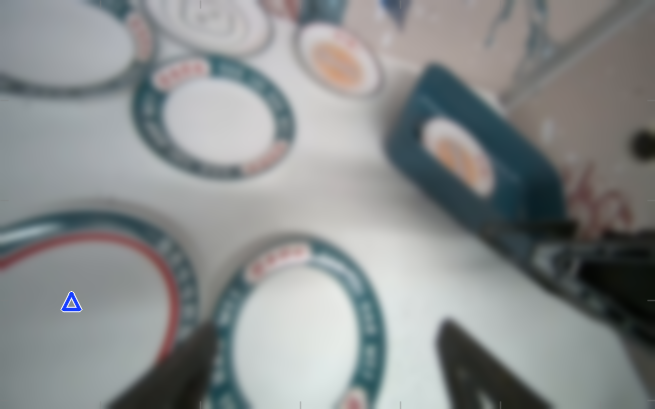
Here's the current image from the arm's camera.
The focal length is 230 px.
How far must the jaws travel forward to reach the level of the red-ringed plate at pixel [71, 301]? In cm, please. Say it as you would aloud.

Seven centimetres

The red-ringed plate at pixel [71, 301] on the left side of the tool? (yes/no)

Yes

